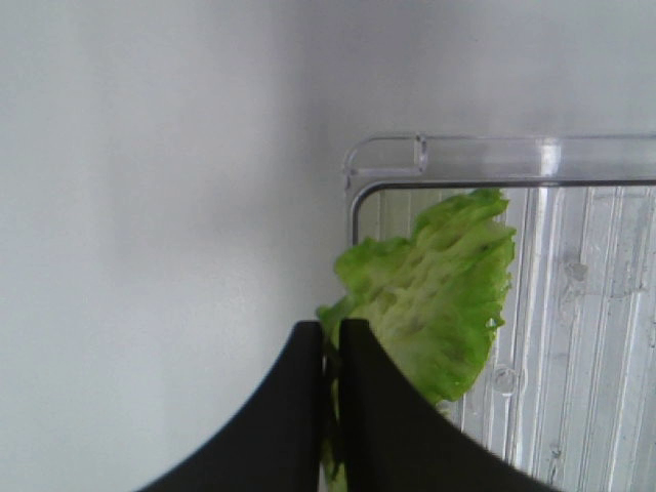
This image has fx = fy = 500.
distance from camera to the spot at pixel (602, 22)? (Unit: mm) About 177 millimeters from the camera.
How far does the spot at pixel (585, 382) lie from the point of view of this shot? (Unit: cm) That's 20.7 centimeters.
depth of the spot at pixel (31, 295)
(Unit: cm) Depth: 18.2 centimeters.
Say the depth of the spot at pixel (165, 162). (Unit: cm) Close to 17.5 centimeters.
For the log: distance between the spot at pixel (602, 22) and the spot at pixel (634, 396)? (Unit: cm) Estimated: 14.8 centimeters.
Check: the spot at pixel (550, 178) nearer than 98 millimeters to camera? no
